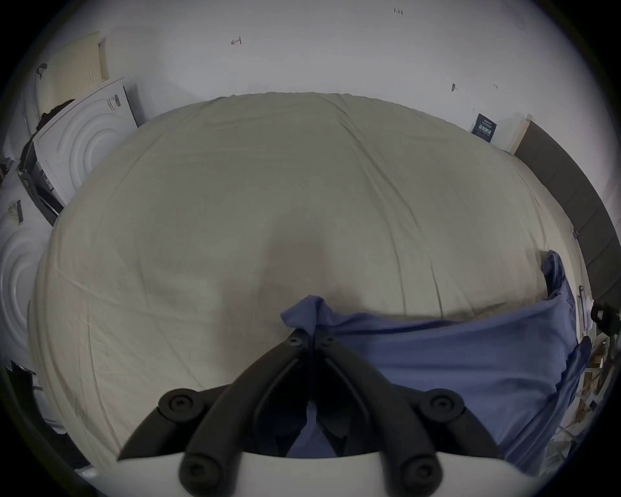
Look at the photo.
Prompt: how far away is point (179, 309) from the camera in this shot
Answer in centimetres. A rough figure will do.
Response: 11 cm

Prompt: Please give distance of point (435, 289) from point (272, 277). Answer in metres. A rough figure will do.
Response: 0.13 m

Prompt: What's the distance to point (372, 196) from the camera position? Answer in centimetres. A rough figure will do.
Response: 19 cm

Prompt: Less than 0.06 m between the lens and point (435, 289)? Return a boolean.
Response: false

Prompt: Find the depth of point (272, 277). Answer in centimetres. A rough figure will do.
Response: 13 cm

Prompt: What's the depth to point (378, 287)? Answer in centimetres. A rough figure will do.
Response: 13 cm

